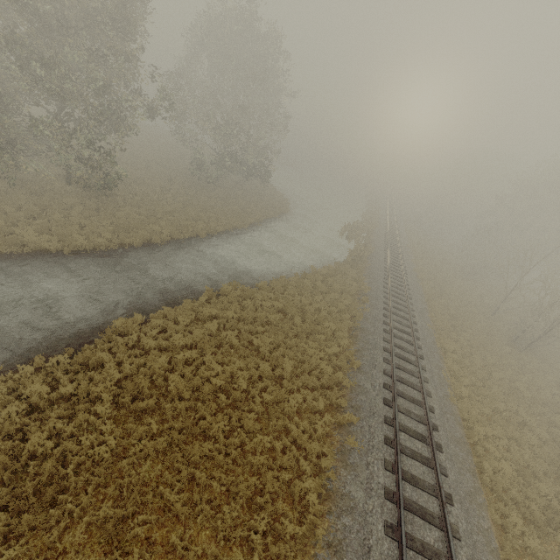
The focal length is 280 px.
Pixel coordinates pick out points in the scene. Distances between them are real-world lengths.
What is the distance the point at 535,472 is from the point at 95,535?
17192mm

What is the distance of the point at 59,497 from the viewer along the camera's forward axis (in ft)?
22.7

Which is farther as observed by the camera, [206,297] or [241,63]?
[241,63]

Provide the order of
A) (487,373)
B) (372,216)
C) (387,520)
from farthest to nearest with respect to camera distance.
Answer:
(372,216) > (487,373) > (387,520)

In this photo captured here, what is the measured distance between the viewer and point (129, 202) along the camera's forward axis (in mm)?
22375

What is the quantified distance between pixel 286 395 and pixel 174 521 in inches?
208

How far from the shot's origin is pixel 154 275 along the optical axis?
53.4 ft

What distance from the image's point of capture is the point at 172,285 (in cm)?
1602

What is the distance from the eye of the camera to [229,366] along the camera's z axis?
1228 centimetres

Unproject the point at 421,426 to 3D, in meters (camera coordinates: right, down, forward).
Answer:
(6.11, 6.33, 12.10)

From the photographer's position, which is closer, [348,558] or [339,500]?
[348,558]

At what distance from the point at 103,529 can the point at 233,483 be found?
330cm

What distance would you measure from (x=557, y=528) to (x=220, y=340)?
49.4ft

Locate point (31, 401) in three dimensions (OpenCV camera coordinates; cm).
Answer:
(-765, 372, 860)

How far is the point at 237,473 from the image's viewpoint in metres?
8.92

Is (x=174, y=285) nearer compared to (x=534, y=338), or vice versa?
(x=174, y=285)

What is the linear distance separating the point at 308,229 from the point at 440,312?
54.1ft

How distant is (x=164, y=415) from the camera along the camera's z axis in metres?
9.67

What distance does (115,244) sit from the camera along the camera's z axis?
17453 millimetres

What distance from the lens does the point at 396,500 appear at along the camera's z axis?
9047 mm

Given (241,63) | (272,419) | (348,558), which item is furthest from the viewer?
(241,63)
